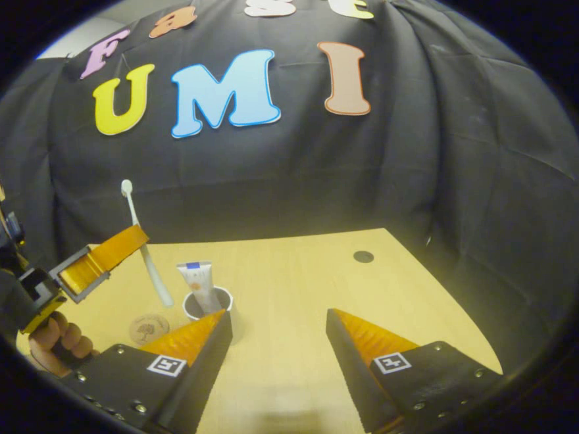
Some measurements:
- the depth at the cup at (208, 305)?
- ~25.7cm
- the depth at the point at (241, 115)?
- ~52.6cm
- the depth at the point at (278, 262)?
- ~50.1cm
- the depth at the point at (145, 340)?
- ~24.6cm
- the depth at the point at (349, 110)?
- ~53.0cm
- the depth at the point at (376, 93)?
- ~51.4cm
